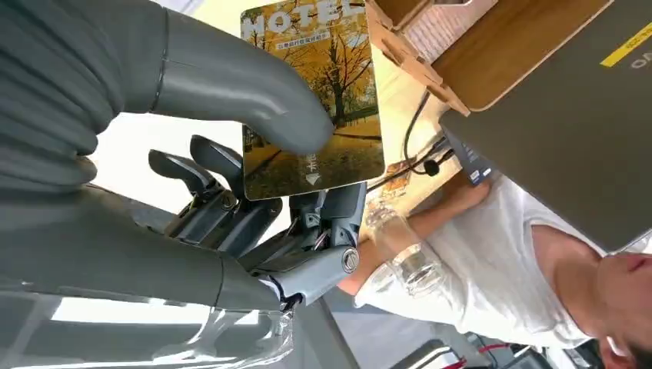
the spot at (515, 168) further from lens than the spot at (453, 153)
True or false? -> False.
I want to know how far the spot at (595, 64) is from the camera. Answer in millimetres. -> 328 mm.
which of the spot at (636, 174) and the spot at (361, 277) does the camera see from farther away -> The spot at (361, 277).
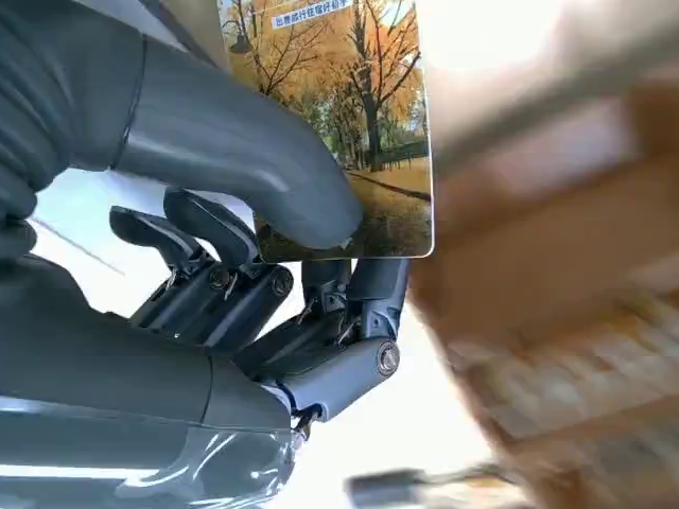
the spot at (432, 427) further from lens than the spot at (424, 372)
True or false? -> True.
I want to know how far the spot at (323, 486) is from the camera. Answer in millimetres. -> 377 mm.
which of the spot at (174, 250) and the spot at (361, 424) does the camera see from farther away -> The spot at (361, 424).
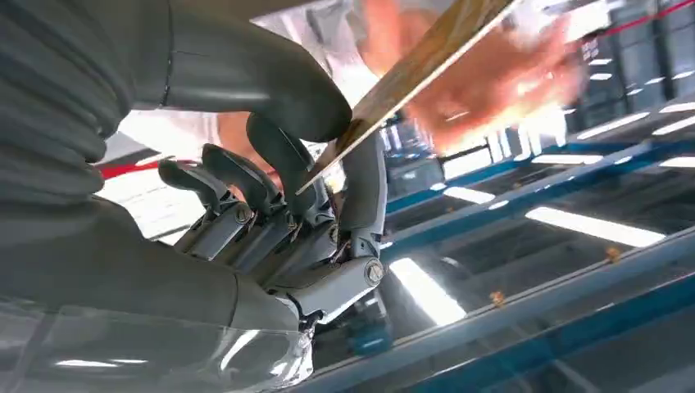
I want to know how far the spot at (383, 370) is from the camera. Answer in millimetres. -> 2382 mm.
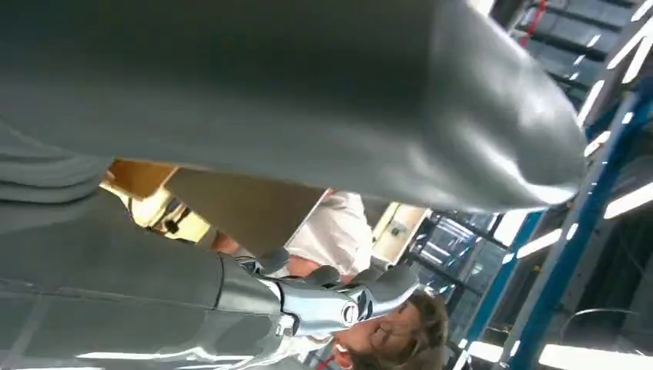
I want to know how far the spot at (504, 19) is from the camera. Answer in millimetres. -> 694 mm.
